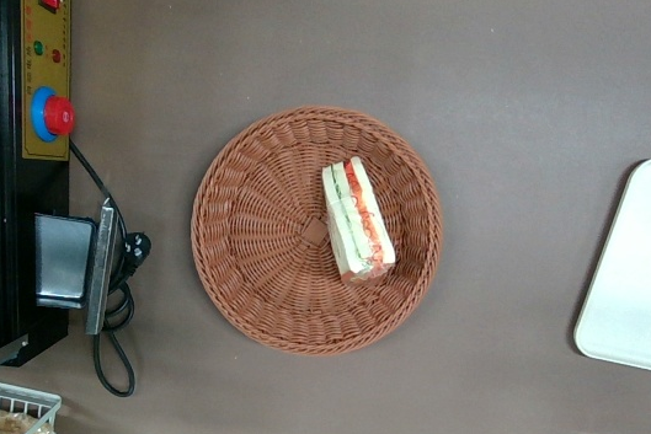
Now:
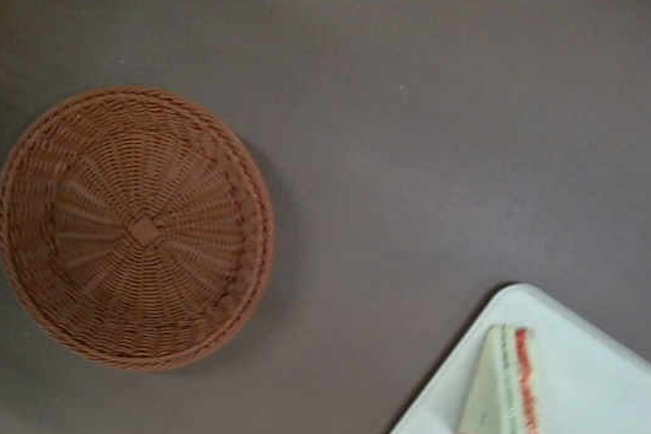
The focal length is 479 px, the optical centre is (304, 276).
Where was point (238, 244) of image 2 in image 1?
[397, 214]
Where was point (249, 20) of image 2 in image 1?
[344, 23]
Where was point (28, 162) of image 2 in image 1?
[209, 209]
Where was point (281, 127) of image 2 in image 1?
[399, 102]
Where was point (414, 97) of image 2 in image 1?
[505, 35]
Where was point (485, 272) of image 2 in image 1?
[614, 161]
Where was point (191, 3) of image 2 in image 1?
[291, 27]
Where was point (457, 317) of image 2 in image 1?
[601, 209]
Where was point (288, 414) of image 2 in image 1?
[481, 346]
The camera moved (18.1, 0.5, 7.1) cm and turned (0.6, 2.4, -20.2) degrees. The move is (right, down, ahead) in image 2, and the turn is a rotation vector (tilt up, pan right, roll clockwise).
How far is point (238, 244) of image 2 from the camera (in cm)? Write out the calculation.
In image 1: (397, 214)
Lens distortion: small
Corrected for the turn = (397, 214) rotated by (-0.6, -2.4, 20.2) degrees = (391, 252)
Parallax in x = 391 - 238 = 153 px
Pixels from centre = 391 - 304 = 87 px
Depth = (focal length · move right - pixels from centre · move ahead) / parallax = (479 · 18.1 - 87 · 7.1) / 153 = (8669.9 - 617.7) / 153 = 8052.2 / 153 = 52.6 cm
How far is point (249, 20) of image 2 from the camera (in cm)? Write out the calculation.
In image 1: (344, 23)
Lens distortion: small
Corrected for the turn = (344, 23) rotated by (-0.6, -2.4, 20.2) degrees = (407, 56)
Parallax in x = 407 - 249 = 158 px
Pixels from centre = 407 - 304 = 103 px
Depth = (focal length · move right - pixels from centre · move ahead) / parallax = (479 · 18.1 - 103 · 7.1) / 158 = (8669.9 - 731.3) / 158 = 7938.6 / 158 = 50.2 cm
